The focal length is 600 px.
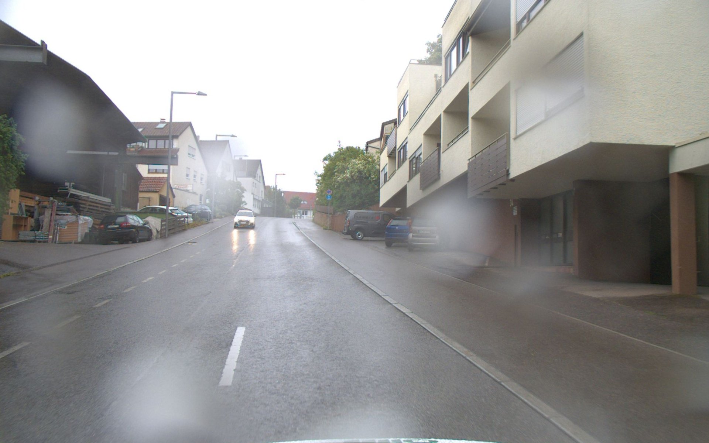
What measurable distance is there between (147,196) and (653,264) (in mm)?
45275

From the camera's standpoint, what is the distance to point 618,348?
7100 millimetres

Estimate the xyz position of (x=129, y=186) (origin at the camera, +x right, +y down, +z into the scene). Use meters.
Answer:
(-18.28, -2.33, 47.29)

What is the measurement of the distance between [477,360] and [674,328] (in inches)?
153

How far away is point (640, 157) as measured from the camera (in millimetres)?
13030

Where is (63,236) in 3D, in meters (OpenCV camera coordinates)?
(-14.67, 0.88, 29.44)

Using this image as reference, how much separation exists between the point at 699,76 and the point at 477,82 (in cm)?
927

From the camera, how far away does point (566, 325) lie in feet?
28.6

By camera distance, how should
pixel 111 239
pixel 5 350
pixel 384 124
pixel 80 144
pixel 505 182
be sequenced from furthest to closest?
pixel 384 124 > pixel 80 144 > pixel 111 239 > pixel 505 182 > pixel 5 350

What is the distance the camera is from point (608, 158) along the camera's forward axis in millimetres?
13198

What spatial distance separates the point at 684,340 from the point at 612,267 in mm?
8686

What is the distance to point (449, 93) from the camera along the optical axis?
24133mm

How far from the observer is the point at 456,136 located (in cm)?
2503

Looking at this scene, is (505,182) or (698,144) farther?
(505,182)

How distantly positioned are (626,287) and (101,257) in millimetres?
16354

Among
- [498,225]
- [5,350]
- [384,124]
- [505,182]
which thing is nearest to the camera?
[5,350]

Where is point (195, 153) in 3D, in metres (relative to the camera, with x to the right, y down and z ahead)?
(-21.28, -8.02, 77.06)

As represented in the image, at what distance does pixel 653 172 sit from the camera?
14818mm

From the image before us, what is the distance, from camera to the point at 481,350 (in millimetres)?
7037

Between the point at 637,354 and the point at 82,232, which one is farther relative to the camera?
the point at 82,232

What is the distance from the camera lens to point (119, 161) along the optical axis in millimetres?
41873

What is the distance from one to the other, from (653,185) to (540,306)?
25.7ft
